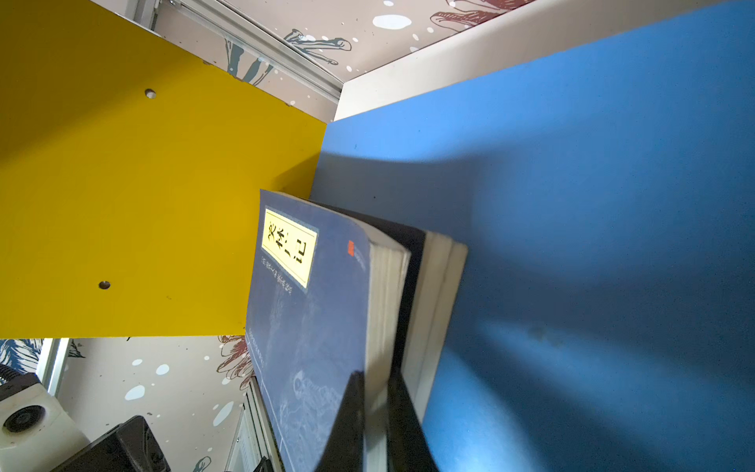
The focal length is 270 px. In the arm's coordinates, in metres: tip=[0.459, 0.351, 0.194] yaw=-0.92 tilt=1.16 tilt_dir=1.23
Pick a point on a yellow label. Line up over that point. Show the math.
Yellow label: pixel (289, 240)
Where the gripper would land: (421, 379)
Error right in the image ≈ -0.075 m
Error up in the image ≈ 0.072 m
Image right, in the arm's axes = (cos(yaw), sin(yaw)) = (cos(-0.92), sin(-0.92)) = (0.606, -0.796)
Image up, in the arm's axes = (-sin(yaw), cos(yaw)) = (0.796, 0.606)
Move = error right × image right + error up × image up = -0.075 × (0.606, -0.796) + 0.072 × (0.796, 0.606) = (0.012, 0.103) m
Goal = tip + move = (0.459, 0.351) + (0.012, 0.103) = (0.471, 0.454) m
Length of the move = √(0.012² + 0.103²) = 0.104 m
Lined up before moving (within 0.02 m)? 0.104 ≥ 0.02, so no
